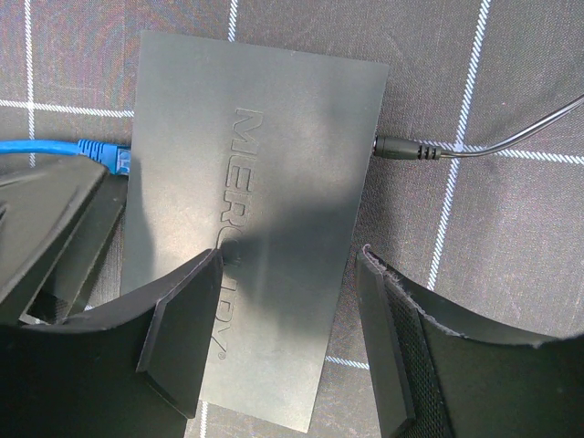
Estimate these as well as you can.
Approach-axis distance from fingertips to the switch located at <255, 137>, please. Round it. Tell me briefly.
About 3 centimetres along the axis.
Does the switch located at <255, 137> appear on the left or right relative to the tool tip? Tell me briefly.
Left for the switch located at <255, 137>.
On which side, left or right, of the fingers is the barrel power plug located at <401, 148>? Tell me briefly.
Right, judging by the image.
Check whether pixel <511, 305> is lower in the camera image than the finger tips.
Yes.
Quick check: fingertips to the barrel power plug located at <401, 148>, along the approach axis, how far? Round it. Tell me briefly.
3 centimetres.
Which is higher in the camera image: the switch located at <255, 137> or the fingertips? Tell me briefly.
In the camera image, the switch located at <255, 137> appears higher than the fingertips.
